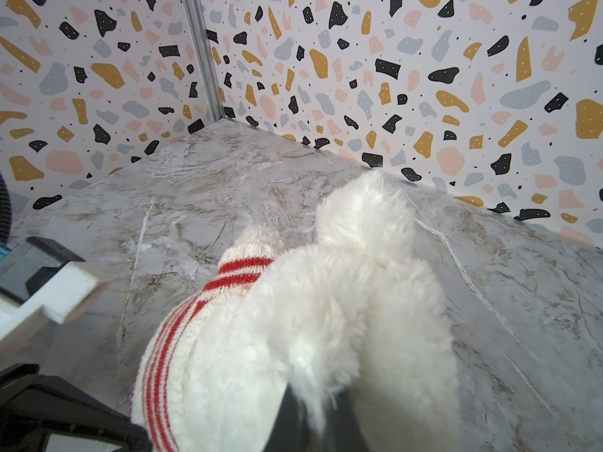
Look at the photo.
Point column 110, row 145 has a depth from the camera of 65 cm.
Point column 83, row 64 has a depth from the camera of 56 cm.
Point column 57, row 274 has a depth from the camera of 16 cm.
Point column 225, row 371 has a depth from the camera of 11 cm.
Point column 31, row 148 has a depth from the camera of 54 cm.
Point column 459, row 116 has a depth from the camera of 48 cm.
